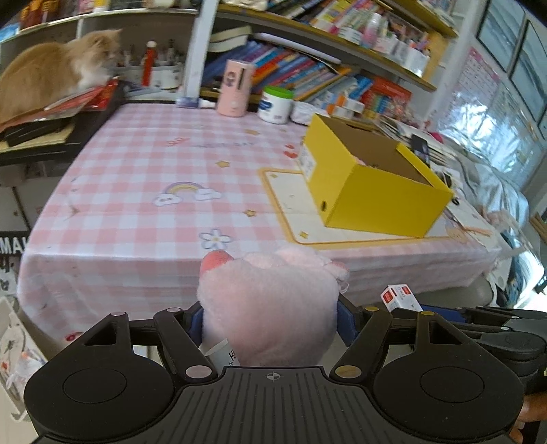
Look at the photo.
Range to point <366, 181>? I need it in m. 0.339
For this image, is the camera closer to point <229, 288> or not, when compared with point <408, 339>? no
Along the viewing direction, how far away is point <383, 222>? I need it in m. 0.405
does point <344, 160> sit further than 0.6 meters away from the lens no
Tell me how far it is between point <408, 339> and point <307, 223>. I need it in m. 0.311
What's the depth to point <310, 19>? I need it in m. 0.607
